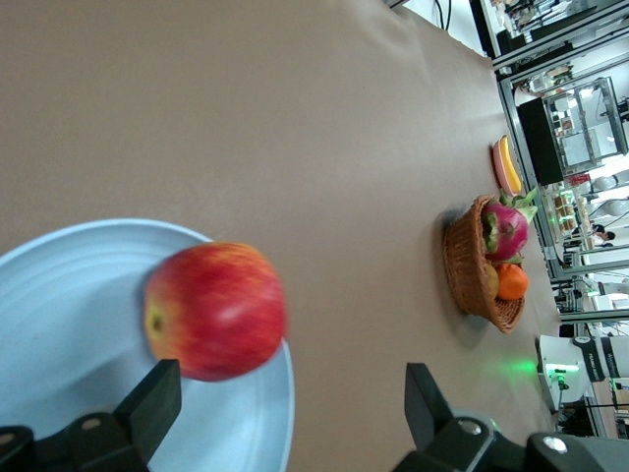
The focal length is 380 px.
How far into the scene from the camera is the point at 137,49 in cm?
25.0

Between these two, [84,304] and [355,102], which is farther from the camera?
[355,102]

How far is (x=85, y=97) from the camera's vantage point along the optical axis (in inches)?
8.52

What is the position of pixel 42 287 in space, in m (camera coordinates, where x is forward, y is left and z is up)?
(0.174, 0.127, -0.022)

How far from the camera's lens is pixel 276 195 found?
0.332 m

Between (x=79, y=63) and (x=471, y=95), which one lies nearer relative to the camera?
(x=79, y=63)

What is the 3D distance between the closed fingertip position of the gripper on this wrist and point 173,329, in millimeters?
65

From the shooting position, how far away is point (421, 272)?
549 mm

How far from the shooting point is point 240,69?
0.328m

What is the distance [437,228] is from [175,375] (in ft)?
1.874

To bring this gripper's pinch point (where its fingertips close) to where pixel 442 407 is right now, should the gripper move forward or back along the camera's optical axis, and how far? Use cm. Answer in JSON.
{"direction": "back", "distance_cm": 4.7}

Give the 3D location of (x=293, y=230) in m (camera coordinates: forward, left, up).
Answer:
(0.339, 0.021, 0.009)

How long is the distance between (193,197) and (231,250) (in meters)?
0.076

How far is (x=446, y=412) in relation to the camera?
0.116 metres

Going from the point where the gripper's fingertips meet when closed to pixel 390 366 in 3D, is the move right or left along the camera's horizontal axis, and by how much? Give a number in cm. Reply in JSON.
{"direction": "right", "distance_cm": 9.2}

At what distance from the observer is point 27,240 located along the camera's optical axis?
0.180 metres

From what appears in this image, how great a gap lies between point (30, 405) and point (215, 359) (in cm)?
8.0

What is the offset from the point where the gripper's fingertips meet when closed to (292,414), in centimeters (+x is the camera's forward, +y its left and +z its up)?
(9.0, 0.7, -5.4)

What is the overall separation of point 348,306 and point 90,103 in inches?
10.72

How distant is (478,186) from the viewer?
975 millimetres

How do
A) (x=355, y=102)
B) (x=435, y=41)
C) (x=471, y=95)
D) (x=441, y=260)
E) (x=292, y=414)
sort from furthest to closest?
(x=471, y=95)
(x=435, y=41)
(x=441, y=260)
(x=355, y=102)
(x=292, y=414)

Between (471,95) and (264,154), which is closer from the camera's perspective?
(264,154)

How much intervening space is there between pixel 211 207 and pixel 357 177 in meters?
0.227

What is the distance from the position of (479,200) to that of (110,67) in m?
0.574

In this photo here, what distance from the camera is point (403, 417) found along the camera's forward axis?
0.423 metres

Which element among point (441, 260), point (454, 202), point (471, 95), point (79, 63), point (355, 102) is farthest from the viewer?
point (471, 95)

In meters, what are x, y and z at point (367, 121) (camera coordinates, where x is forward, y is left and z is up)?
(0.514, -0.067, 0.160)
